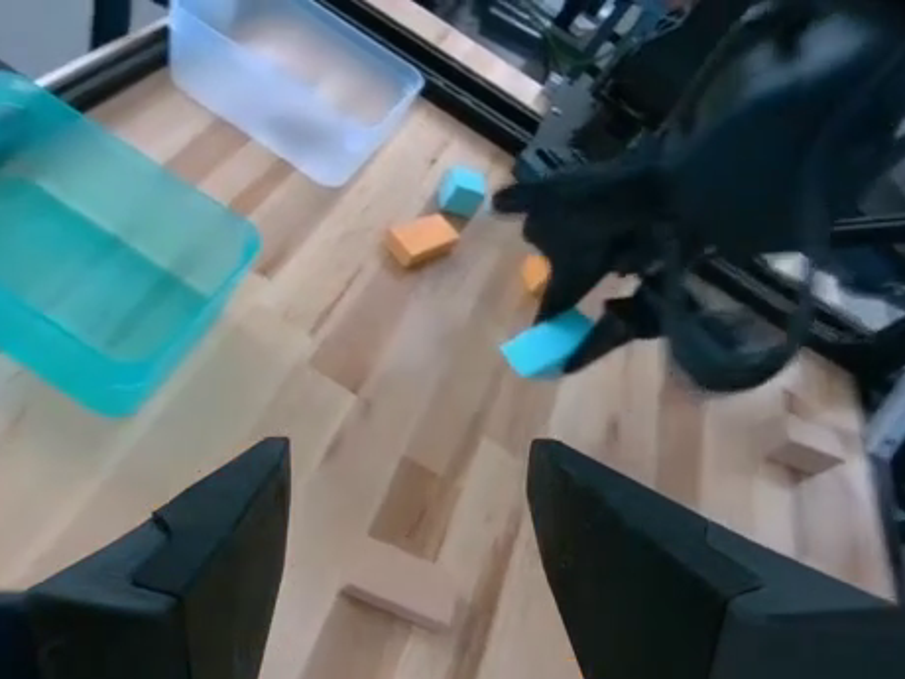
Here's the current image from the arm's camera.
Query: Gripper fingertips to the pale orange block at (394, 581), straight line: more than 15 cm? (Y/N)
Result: Y
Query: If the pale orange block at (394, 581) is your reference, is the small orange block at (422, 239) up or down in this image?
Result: up
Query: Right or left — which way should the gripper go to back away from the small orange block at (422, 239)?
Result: left
